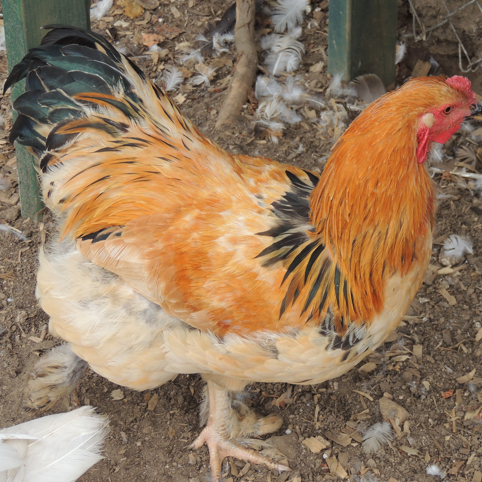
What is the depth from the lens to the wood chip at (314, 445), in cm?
195.5
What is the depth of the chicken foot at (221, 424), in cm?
191.7
